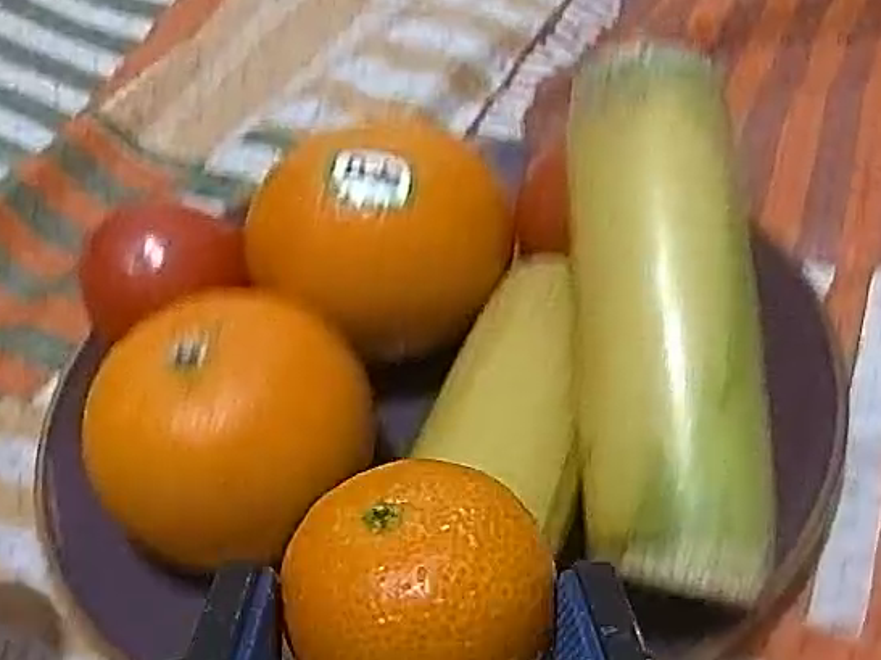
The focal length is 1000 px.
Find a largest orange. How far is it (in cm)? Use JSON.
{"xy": [226, 408], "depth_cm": 19.4}
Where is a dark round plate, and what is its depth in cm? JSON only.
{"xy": [145, 610], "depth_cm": 20.4}
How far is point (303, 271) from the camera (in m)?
0.223
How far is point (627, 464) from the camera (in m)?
0.171
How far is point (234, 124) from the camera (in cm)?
35.4
